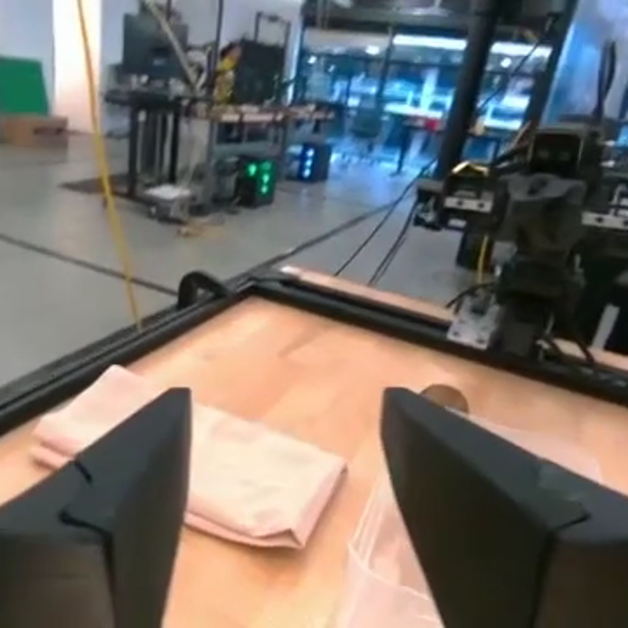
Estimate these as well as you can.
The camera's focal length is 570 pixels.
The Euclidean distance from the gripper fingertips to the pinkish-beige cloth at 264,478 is 333 mm.
